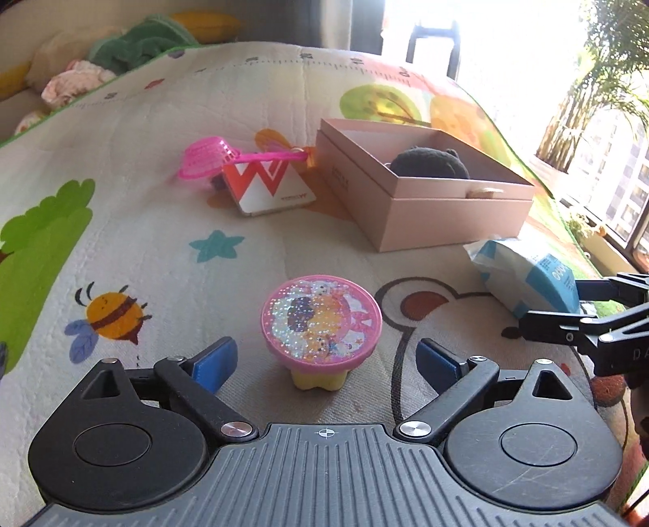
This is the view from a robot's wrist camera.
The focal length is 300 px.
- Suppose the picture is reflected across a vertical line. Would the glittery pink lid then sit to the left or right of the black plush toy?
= right
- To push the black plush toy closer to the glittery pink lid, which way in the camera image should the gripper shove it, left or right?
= left
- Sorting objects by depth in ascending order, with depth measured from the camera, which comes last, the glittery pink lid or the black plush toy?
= the black plush toy
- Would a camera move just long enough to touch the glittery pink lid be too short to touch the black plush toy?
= yes
